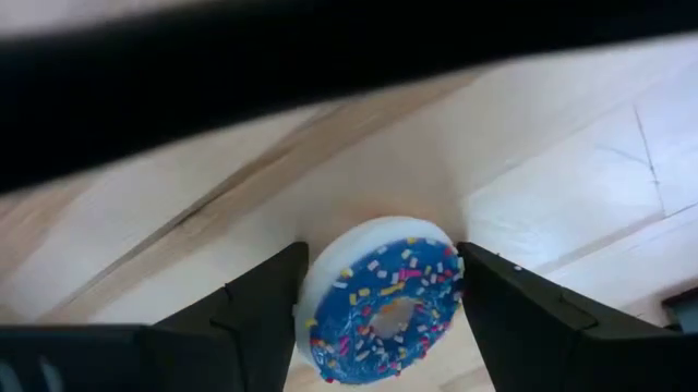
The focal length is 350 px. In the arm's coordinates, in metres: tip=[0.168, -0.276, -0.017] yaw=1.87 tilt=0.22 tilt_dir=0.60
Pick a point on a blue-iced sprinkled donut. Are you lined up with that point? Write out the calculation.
Blue-iced sprinkled donut: pixel (381, 305)
Spot straight below the gripper: (384, 262)
Gap right in the picture ≈ -0.004 m
Gap up in the picture ≈ 0.007 m (measured in the arm's xy plane; from this camera angle, the point appears below the landing spot)
Picture right, in the arm's axes = (cos(yaw), sin(yaw)) = (cos(1.87), sin(1.87)) = (-0.295, 0.956)
Picture up, in the arm's axes = (-sin(yaw), cos(yaw)) = (-0.956, -0.295)
Move = gap right × picture right + gap up × picture up = -0.004 × (-0.295, 0.956) + 0.007 × (-0.956, -0.295) = (-0.006, -0.006) m
Goal = tip + move = (0.168, -0.276) + (-0.006, -0.006) = (0.162, -0.282) m
Length of the move = √((-0.006)² + (-0.006)²) = 0.008 m
Lined up (within 0.02 m)? 0.008 < 0.02, so yes
